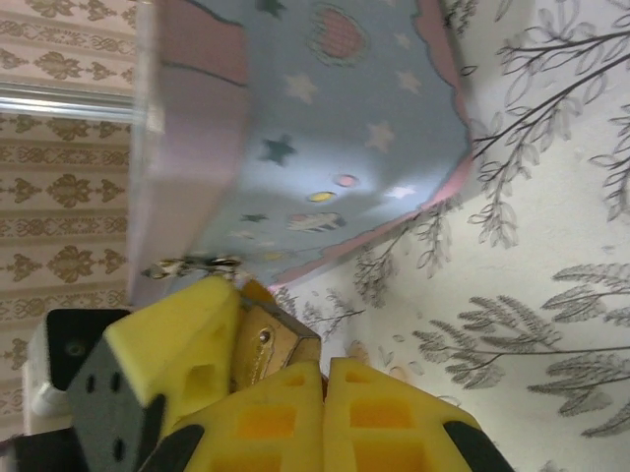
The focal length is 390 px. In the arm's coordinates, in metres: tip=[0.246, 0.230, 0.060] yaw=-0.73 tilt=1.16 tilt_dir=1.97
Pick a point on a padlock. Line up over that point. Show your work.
Padlock: at (263, 356)
Spot straight below the gripper: (463, 350)
Offset right in the image ≈ -0.021 m
Offset up in the image ≈ 0.001 m
Image right, in the arm's axes = (cos(yaw), sin(yaw)) = (cos(-0.73), sin(-0.73)) = (0.745, -0.667)
Image up, in the arm's axes = (-sin(yaw), cos(yaw)) = (0.667, 0.745)
Move = offset right × image right + offset up × image up = -0.021 × (0.745, -0.667) + 0.001 × (0.667, 0.745) = (-0.015, 0.015) m
Goal = tip + move = (0.246, 0.230) + (-0.015, 0.015) = (0.231, 0.245) m
Length of the move = √((-0.015)² + 0.015²) = 0.021 m
Lined up before moving (within 0.02 m)? 0.021 ≥ 0.02, so no
